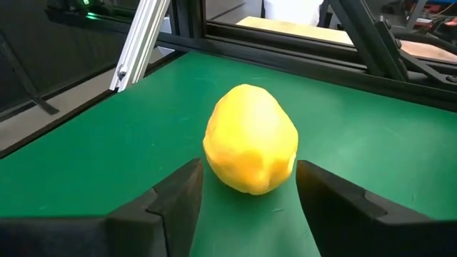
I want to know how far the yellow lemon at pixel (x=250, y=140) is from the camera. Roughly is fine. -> 11 cm
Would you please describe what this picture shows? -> A rounded, slightly lumpy yellow object sits on a green surface between two dark gripper fingers, with black and silver metal frame bars behind it.
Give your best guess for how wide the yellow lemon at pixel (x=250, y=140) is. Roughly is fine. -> 5 cm
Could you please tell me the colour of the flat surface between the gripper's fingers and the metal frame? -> Green
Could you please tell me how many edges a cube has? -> A cube has twelve edges.
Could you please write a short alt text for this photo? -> A gripper's dark fingers on either side of a lumpy yellow object on a green surface.
